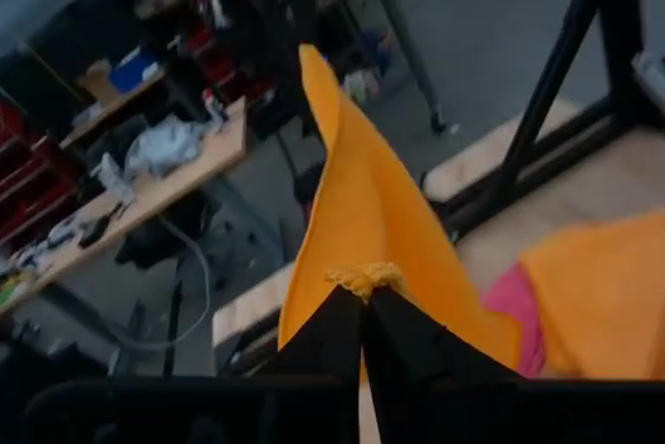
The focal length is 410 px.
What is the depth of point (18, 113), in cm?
382.1
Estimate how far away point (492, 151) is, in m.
0.718
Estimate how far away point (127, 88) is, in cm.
418.9
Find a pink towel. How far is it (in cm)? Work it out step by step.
Location: (511, 301)
Edges: (500, 278), (543, 363)
Span in pixels = sqrt((543 - 500)^2 + (363 - 278)^2) = 95 px
True span ≈ 10.7 cm
Distance = focal length * true span / span in pixels = 410 * 10.7 / 95 = 46.2 cm
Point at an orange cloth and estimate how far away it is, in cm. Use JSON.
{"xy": [631, 276], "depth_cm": 41.8}
